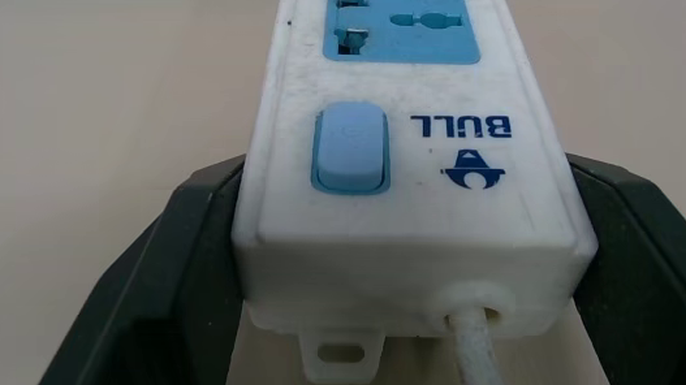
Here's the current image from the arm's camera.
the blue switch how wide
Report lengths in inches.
0.5 inches

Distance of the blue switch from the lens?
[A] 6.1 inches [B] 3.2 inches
[B] 3.2 inches

